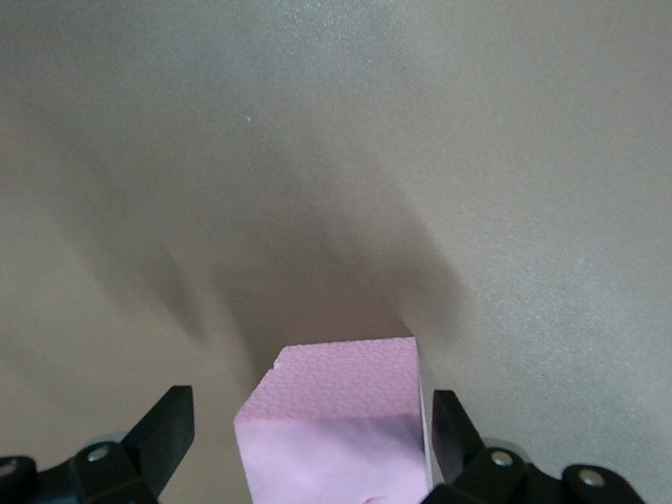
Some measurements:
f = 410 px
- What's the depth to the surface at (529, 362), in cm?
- 17.1 cm.
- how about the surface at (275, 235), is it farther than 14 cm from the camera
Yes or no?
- Yes
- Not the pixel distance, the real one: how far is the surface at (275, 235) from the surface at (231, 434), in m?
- 0.103 m or so.
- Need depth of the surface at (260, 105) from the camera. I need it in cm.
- About 16.6 cm from the camera.
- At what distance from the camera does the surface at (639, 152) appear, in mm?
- Depth: 148 mm.
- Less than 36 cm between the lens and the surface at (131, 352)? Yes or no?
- Yes
